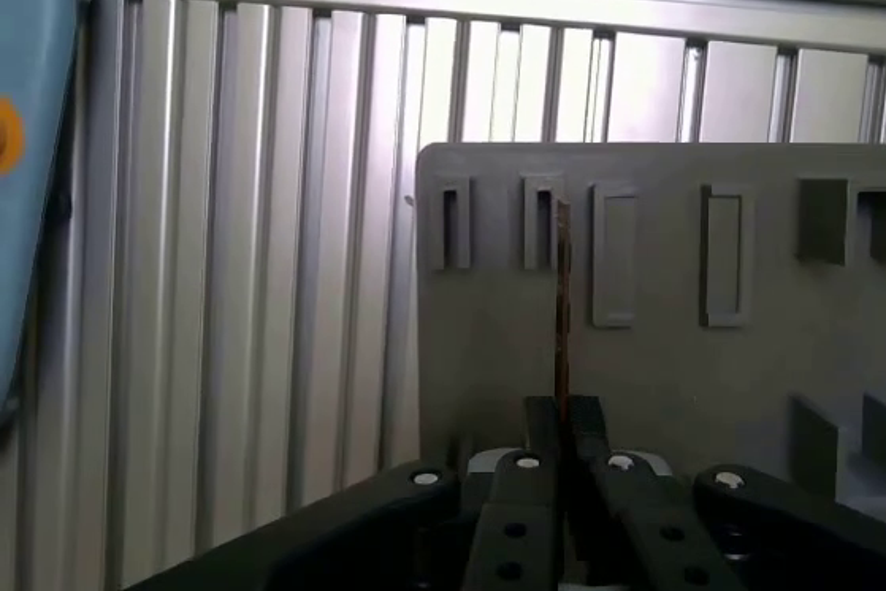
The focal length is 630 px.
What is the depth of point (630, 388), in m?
0.27
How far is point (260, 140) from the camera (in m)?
0.27
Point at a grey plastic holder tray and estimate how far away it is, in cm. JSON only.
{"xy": [737, 270], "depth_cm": 25.8}
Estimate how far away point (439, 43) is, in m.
0.26
